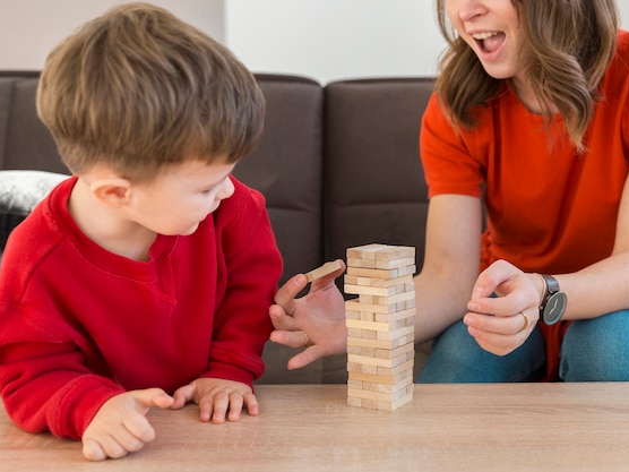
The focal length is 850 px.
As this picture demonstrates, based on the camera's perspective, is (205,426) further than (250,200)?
No

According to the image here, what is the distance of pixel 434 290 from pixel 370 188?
699 mm

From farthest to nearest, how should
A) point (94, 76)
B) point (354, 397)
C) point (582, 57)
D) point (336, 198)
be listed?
point (336, 198)
point (582, 57)
point (354, 397)
point (94, 76)

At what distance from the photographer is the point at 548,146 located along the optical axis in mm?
1390

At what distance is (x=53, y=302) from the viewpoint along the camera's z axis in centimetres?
100

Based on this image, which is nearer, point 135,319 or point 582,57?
point 135,319

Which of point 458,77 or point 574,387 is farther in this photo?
point 458,77

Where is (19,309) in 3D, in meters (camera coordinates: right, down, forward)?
(-0.34, 0.08, 0.98)

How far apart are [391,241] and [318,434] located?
1151 millimetres

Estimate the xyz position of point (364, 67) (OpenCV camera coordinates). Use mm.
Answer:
(162, -542, 2738)

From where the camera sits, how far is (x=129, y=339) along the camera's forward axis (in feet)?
3.49

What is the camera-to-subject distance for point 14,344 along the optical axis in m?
0.98

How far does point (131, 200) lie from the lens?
951mm

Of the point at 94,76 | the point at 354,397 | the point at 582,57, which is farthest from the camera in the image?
the point at 582,57

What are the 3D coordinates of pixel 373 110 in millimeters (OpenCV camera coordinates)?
(148, -312, 2115)

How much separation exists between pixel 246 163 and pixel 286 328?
953mm

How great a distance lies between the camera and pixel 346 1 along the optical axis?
269 centimetres

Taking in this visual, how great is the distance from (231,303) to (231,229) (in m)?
0.10

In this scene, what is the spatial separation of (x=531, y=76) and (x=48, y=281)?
2.64 ft

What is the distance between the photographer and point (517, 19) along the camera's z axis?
132 cm

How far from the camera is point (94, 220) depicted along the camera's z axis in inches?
40.0

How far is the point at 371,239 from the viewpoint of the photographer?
81.0 inches

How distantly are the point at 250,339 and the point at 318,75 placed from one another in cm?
170
